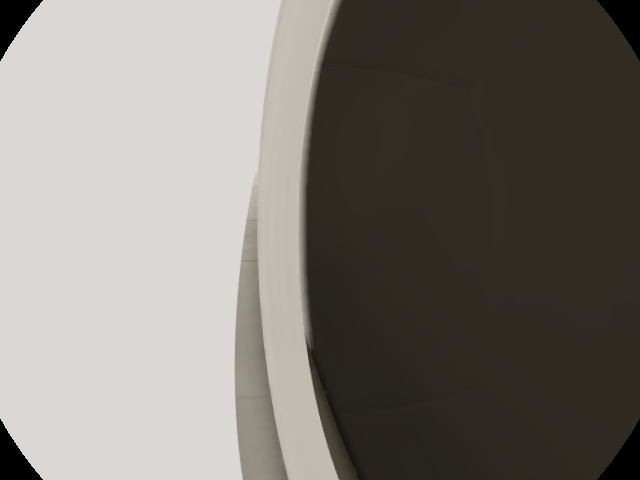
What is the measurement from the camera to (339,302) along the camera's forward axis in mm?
255

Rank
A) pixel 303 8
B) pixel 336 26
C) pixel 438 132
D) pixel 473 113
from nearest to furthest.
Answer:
pixel 303 8 < pixel 473 113 < pixel 438 132 < pixel 336 26

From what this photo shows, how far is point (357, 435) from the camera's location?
188 mm

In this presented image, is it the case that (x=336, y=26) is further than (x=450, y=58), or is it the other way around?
(x=336, y=26)

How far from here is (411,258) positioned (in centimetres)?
13.3

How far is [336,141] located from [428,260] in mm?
199

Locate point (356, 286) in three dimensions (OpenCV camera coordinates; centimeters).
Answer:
(3.6, 4.6, 21.1)

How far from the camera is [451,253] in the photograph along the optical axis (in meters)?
0.101

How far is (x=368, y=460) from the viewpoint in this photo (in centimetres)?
15.5

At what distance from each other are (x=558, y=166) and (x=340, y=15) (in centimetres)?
36.6

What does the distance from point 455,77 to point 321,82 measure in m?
0.304

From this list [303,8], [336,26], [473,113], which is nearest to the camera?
[303,8]

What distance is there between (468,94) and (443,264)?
0.092 meters

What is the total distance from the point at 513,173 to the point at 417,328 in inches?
4.11

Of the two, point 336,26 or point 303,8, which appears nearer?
point 303,8

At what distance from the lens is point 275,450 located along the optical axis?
7.98 inches

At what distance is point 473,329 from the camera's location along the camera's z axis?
0.082 m

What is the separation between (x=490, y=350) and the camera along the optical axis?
0.070 meters

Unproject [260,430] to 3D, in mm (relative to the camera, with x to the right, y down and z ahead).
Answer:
(-87, 279, 230)

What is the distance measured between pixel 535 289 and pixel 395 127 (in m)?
0.136

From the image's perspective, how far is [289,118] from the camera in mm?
27

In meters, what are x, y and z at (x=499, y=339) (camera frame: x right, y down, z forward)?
(0.078, 0.043, 0.067)
